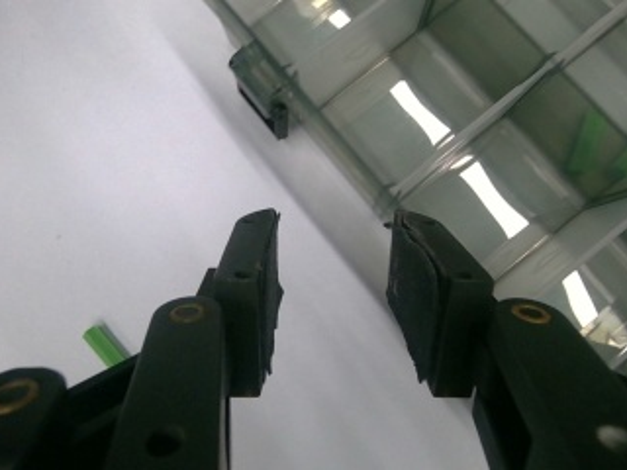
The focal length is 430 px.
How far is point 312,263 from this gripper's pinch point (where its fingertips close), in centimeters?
5.3

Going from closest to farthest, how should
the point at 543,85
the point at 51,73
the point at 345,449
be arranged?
the point at 543,85
the point at 345,449
the point at 51,73

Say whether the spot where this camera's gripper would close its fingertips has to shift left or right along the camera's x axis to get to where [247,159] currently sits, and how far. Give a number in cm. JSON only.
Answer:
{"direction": "left", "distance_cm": 3.2}

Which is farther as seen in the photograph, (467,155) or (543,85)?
(467,155)

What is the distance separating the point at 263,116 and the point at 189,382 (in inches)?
4.91

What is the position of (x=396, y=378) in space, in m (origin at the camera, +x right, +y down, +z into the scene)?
(0.031, 0.053, 0.158)

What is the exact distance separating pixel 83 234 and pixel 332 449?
5.07 inches

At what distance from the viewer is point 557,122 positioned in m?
0.14

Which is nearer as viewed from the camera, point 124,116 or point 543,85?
point 543,85

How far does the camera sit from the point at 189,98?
174 millimetres

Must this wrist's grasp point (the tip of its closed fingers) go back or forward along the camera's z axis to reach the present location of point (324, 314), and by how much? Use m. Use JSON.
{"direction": "forward", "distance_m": 0.050}

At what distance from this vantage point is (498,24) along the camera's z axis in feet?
0.44

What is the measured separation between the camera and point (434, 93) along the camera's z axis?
0.17m

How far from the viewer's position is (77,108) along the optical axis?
17.6cm

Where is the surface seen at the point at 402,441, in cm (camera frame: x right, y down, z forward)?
(3.2, 7.5, 15.6)

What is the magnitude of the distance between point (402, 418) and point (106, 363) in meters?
0.11

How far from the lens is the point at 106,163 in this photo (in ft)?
0.57

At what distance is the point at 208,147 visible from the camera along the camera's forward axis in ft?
0.56

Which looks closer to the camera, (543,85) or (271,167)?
(543,85)

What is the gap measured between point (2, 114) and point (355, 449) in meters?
0.20

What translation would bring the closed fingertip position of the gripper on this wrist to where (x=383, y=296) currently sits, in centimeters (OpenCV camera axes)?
(2.1, 1.7, 5.0)

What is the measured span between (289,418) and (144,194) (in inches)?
4.11

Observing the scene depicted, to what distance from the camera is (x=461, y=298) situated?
7.1 cm

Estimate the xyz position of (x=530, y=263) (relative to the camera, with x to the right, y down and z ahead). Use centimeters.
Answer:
(8.1, 1.1, 16.0)

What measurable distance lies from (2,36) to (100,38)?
0.147 ft

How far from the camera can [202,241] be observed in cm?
16.7

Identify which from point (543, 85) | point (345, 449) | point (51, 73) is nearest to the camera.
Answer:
point (543, 85)
